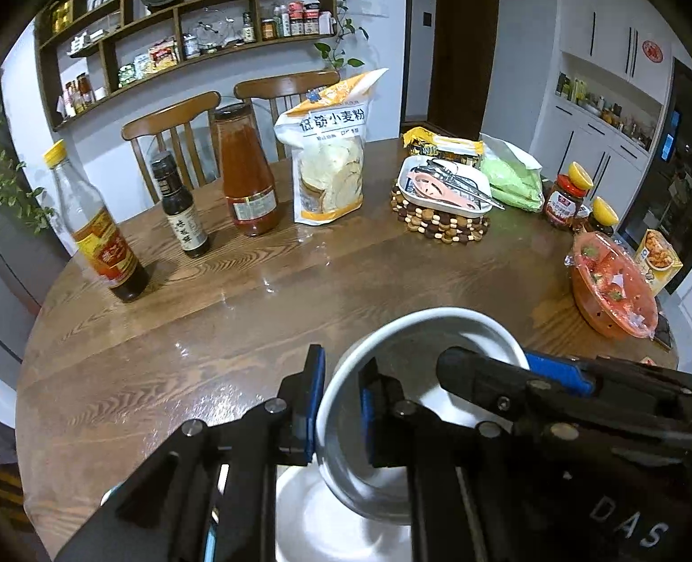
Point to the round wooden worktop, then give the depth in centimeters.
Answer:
(301, 305), 29.5 centimeters

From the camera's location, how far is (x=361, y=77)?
282 mm

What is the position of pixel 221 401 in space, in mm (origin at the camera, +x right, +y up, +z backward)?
(-117, -113, -223)

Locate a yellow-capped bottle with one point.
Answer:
[97,233]

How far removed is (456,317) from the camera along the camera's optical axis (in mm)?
92

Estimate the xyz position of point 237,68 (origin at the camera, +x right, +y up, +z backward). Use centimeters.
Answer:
(-47.1, 92.3, -85.8)

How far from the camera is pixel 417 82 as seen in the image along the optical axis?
2.530m

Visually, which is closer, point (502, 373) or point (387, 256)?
point (502, 373)

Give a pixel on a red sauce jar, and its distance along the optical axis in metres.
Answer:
(245, 175), 0.301 metres

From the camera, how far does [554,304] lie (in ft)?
0.943

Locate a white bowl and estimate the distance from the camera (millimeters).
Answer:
(418, 345), 110 millimeters

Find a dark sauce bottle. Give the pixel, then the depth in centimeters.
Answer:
(180,207), 28.9 centimeters

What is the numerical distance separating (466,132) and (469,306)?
9.949 feet

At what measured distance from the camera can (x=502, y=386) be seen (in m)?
0.073

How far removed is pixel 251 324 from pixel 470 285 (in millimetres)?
259

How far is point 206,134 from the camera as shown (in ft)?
3.246

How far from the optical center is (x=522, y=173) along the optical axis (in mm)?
371

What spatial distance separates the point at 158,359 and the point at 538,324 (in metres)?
0.444

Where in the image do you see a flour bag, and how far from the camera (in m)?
(330, 157), 0.320 m

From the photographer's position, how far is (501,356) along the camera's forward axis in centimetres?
9.5

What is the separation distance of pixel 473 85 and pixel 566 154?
1.205m

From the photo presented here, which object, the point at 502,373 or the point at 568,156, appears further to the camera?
the point at 568,156

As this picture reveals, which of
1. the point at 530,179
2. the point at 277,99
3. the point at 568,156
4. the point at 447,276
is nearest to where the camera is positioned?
the point at 447,276
